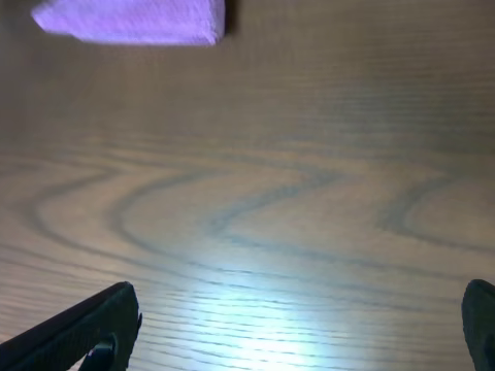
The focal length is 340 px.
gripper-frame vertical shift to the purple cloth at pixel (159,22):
Up: 80 mm
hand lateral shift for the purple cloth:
Left: 120 mm
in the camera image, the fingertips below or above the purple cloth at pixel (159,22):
Below
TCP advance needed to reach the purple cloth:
248 mm
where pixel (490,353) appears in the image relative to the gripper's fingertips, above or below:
Below
